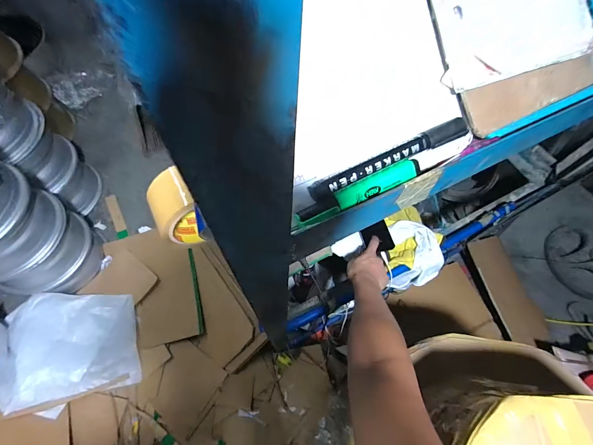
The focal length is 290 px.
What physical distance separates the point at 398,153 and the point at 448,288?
1.658 metres

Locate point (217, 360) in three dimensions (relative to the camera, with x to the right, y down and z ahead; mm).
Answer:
(-336, 583, 1243)

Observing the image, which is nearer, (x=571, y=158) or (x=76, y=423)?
(x=571, y=158)

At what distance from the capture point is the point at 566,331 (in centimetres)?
143.6

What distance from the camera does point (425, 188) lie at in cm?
25.3

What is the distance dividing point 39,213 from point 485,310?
6.368 ft

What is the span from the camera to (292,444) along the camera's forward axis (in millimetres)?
1161

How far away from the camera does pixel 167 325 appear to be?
1.287 m

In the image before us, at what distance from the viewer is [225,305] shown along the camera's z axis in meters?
1.294

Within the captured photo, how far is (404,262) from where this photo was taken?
0.771m

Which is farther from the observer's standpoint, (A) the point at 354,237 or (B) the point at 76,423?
(B) the point at 76,423

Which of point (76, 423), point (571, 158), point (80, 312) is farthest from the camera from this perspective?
point (80, 312)

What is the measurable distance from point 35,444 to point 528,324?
192.3cm

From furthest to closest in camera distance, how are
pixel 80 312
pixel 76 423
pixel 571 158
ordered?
pixel 80 312 > pixel 76 423 > pixel 571 158

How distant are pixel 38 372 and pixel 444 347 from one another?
1.404 meters

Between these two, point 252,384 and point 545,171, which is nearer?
point 545,171

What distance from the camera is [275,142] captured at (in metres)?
0.105

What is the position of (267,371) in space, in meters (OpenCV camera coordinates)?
(-0.122, 0.634, 1.251)

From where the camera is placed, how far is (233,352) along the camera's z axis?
125.1 cm

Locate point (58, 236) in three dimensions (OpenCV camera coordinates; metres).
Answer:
(-0.942, 0.055, 1.158)

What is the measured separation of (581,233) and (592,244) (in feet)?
0.284

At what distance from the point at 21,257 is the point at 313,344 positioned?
1.148 metres

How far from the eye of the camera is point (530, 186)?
987 mm
